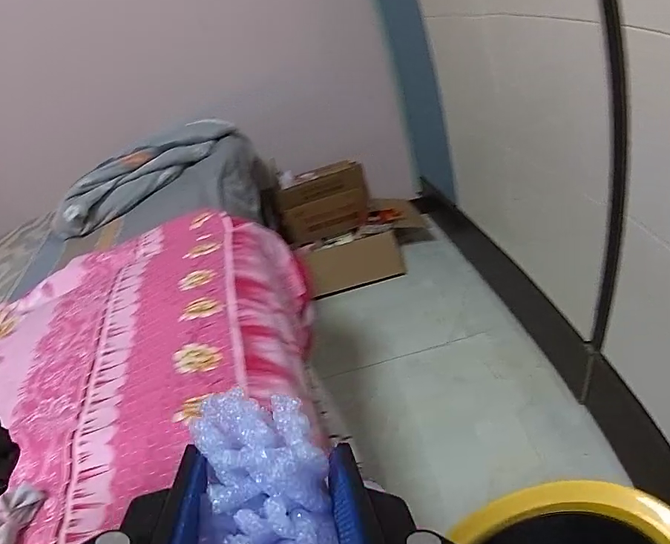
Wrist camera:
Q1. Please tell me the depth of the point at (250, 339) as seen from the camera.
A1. 20.3 in.

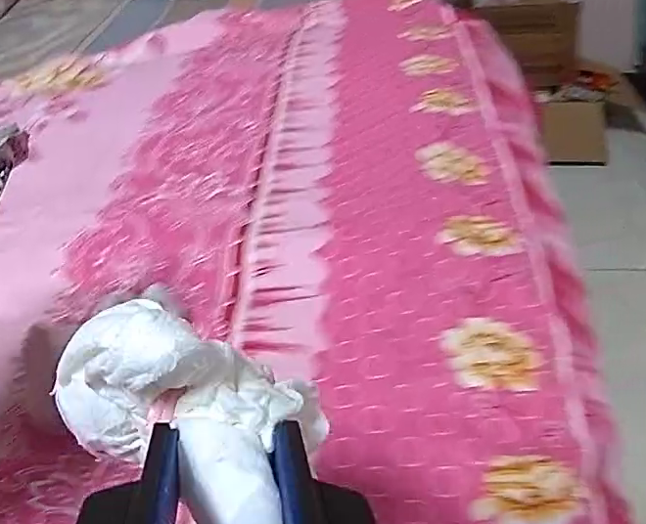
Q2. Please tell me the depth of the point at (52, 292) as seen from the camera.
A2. 14.4 in.

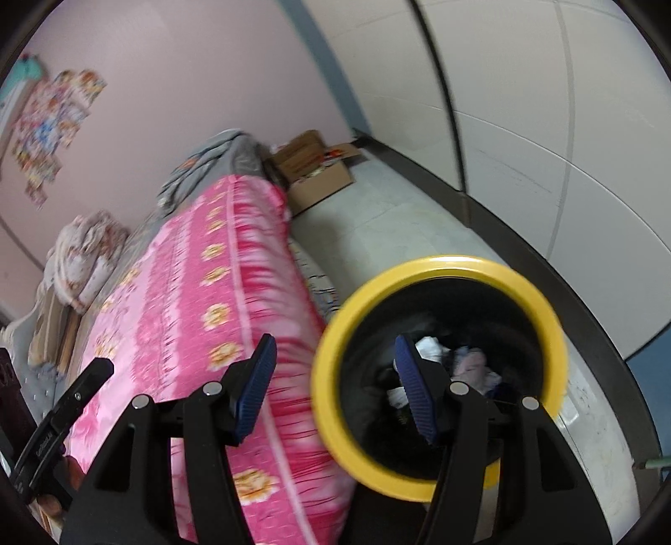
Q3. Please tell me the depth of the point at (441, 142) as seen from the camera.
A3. 28.9 in.

